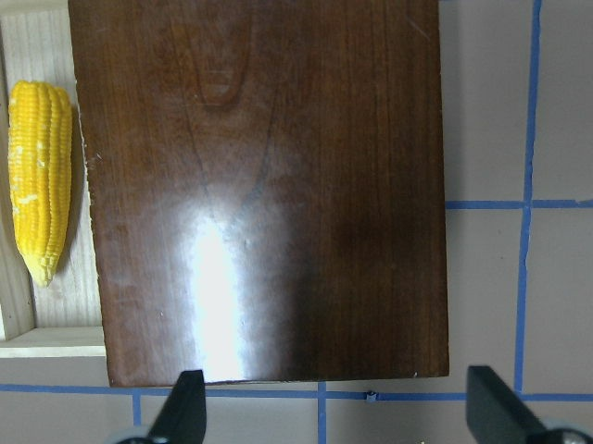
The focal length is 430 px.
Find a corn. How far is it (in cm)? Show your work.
Position in the image: (40, 111)
Endpoints: (40, 81), (40, 285)
Span in pixels = 285 − 81 = 204 px
Physical span ≈ 18.1 cm
Depth = focal length × physical span / span in pixels = 430 × 18.1 / 204 = 38.2 cm
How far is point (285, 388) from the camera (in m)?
0.54
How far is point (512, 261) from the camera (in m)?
0.51
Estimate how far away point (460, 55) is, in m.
0.49
